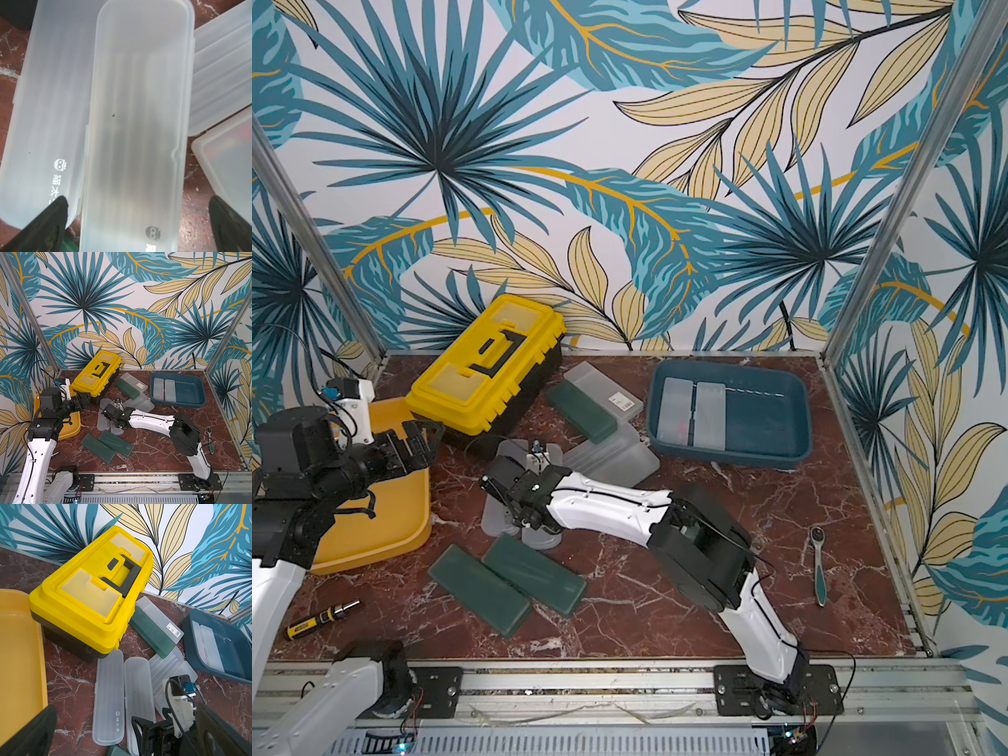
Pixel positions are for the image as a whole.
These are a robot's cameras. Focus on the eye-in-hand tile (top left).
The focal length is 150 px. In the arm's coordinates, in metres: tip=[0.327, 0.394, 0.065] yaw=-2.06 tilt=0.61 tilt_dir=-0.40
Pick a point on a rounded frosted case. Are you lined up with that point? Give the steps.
Rounded frosted case: at (140, 123)
Where the gripper would land if lowered straight down: (139, 194)
Error right in the image ≈ 0.001 m
Error up in the image ≈ 0.047 m
Image right, in the arm's axes = (cos(yaw), sin(yaw)) = (cos(-2.06), sin(-2.06)) = (-0.470, -0.883)
Image up, in the arm's axes = (-sin(yaw), cos(yaw)) = (0.883, -0.470)
Move = error right × image right + error up × image up = 0.001 × (-0.470, -0.883) + 0.047 × (0.883, -0.470) = (0.041, -0.023) m
Goal = tip + move = (0.327, 0.394) + (0.041, -0.023) = (0.368, 0.371) m
Distance to move = √(0.041² + (-0.023)²) = 0.047 m
Lined up (within 0.02 m)? 0.047 ≥ 0.02, so no
